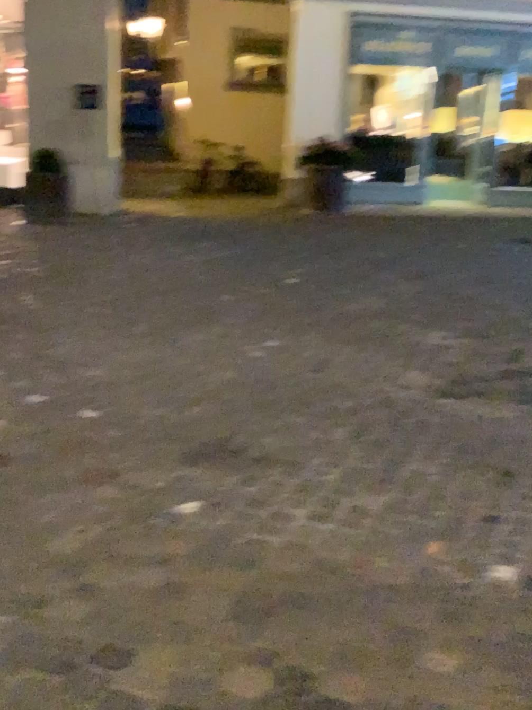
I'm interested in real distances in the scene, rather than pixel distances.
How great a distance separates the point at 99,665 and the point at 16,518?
79cm

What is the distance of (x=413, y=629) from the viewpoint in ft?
7.48

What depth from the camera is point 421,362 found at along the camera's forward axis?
469 cm

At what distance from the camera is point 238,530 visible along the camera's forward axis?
8.99 ft

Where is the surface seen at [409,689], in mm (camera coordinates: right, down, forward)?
(339, 787, 2061)

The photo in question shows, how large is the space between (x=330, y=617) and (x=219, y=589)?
1.05 feet

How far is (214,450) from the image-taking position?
335 centimetres

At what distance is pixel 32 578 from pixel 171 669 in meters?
0.56

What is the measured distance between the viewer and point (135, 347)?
465 centimetres

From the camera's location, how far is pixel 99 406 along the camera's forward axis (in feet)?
12.3

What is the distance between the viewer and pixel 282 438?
3514 mm

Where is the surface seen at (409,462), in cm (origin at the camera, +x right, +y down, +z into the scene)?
(56, 42, 336)

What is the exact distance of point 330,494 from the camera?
303 cm

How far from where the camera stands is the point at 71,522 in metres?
2.73

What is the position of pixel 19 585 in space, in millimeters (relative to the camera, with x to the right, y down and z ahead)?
(-680, 636, 2386)
